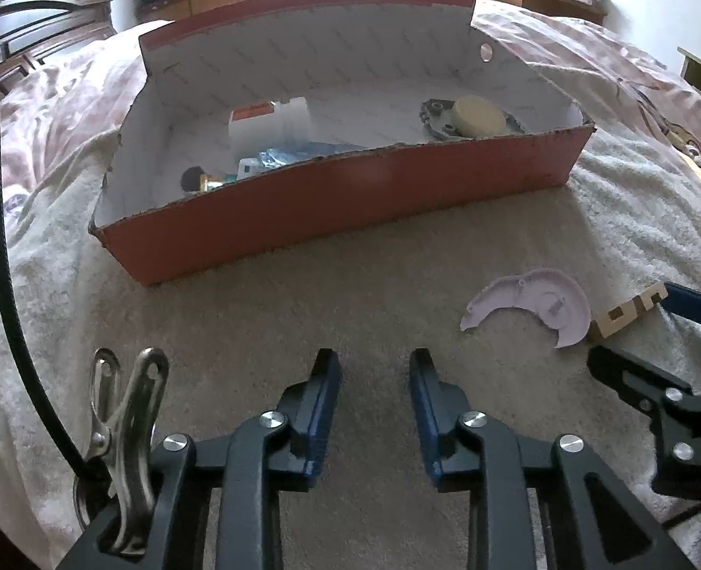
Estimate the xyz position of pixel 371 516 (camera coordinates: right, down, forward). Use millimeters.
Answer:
(6, 87, 98)

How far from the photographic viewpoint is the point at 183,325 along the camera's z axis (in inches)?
5.41

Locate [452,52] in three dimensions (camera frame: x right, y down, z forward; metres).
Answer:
(0.090, -0.214, 0.231)

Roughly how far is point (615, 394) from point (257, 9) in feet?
1.071

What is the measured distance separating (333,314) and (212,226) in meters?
0.065

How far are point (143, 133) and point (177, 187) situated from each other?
0.166 ft

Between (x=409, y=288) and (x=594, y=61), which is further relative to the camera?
(x=594, y=61)

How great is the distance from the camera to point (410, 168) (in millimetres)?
130

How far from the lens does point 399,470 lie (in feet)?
0.351

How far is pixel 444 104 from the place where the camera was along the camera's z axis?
0.169m

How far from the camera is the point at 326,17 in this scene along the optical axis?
0.184m

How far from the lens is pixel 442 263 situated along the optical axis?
15.0 centimetres

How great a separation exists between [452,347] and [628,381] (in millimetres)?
80

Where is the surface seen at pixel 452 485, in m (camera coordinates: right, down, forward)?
(0.025, 0.051, 0.068)

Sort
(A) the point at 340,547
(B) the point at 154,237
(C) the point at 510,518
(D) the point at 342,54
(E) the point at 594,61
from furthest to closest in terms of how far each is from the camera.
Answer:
(E) the point at 594,61 > (D) the point at 342,54 > (B) the point at 154,237 > (A) the point at 340,547 > (C) the point at 510,518

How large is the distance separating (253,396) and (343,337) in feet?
0.149

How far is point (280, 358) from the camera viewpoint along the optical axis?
130mm

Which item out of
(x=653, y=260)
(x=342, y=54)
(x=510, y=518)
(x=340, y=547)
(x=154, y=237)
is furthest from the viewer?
(x=342, y=54)

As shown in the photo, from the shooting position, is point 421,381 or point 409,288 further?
point 409,288

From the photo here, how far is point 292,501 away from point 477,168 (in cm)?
16.7

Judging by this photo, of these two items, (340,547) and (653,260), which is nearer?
(340,547)

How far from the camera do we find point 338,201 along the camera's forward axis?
13.7 cm

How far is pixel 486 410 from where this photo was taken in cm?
11.6
